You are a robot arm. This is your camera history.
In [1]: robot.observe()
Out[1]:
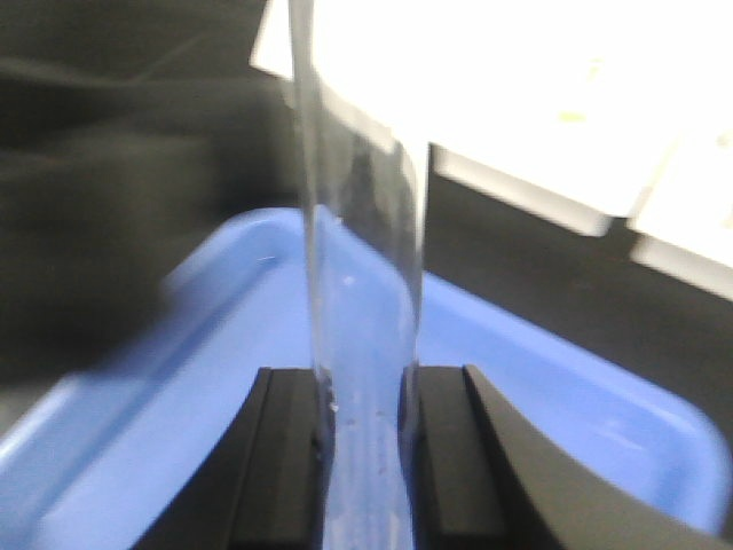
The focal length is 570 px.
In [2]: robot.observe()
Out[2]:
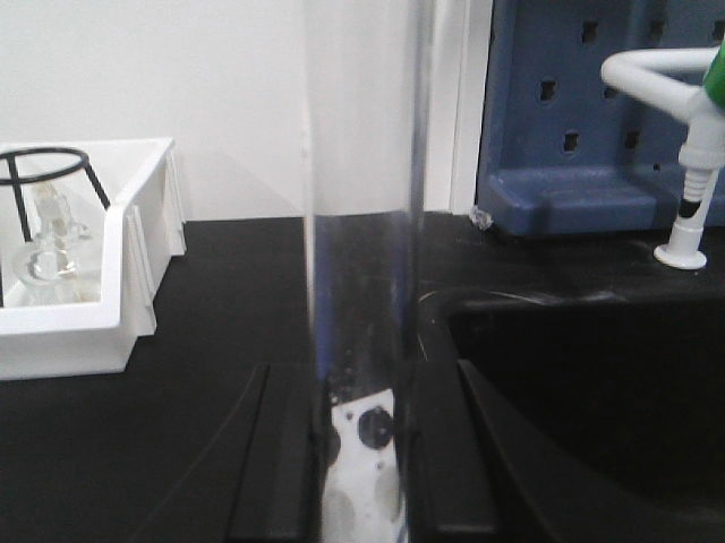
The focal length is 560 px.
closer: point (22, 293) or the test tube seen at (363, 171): the test tube seen at (363, 171)
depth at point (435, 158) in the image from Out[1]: 46.0 cm
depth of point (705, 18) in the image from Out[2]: 55.9 cm
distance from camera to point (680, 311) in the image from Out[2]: 48.7 cm
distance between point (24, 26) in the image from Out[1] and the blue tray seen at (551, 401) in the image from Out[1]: 68.7 cm
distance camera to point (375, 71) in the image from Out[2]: 8.3 cm
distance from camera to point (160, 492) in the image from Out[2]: 30.7 cm
